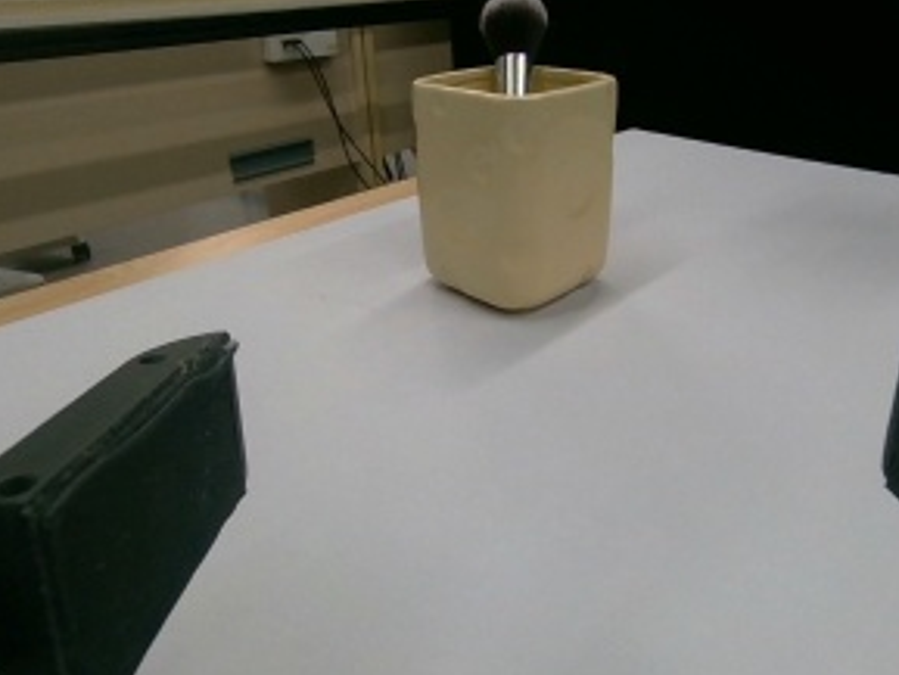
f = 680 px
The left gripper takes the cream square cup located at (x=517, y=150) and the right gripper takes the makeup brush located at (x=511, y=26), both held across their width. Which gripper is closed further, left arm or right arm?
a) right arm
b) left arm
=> a)
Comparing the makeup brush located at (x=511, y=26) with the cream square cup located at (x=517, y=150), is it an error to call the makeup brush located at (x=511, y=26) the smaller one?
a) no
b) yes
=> a)
